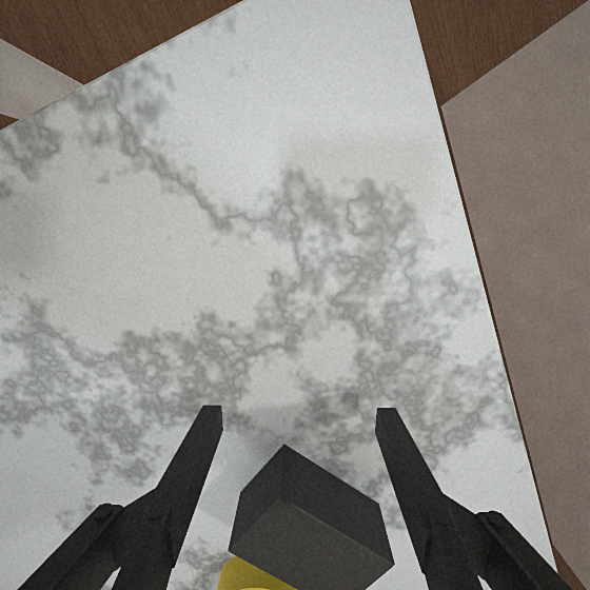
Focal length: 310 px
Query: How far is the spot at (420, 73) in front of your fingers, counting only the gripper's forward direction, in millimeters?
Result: 16 mm
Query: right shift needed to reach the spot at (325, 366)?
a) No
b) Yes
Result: b) Yes
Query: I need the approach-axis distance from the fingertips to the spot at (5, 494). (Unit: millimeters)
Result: 19 mm
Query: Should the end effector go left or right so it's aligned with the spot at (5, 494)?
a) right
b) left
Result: b) left
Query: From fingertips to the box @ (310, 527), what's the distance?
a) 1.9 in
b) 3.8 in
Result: a) 1.9 in
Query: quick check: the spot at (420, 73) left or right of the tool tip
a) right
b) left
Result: a) right
